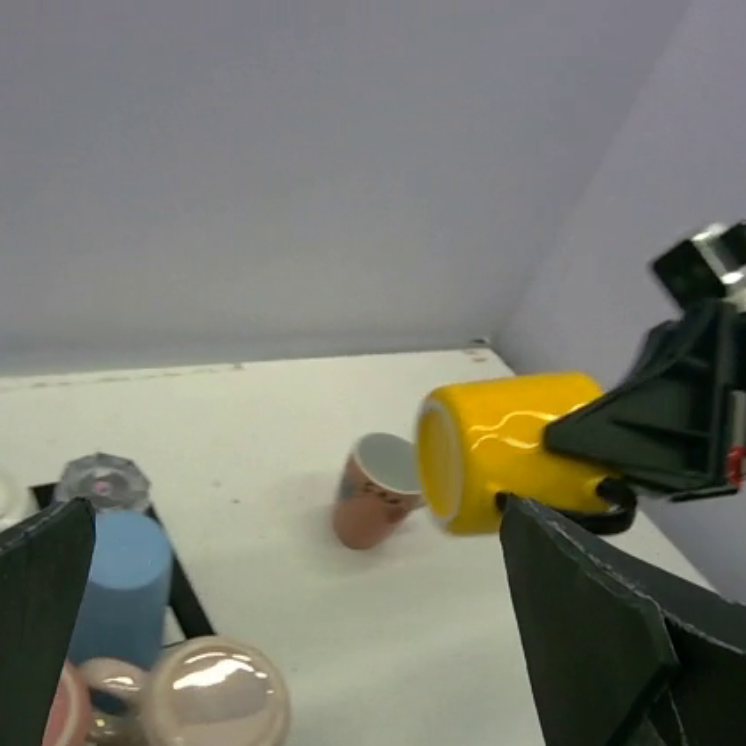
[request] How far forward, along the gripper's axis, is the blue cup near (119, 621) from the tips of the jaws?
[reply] around 11.0cm
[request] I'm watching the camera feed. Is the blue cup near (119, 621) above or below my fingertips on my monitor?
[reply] below
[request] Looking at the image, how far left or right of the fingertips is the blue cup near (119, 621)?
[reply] 11.7cm to the left
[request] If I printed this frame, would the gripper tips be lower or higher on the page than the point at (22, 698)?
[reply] higher
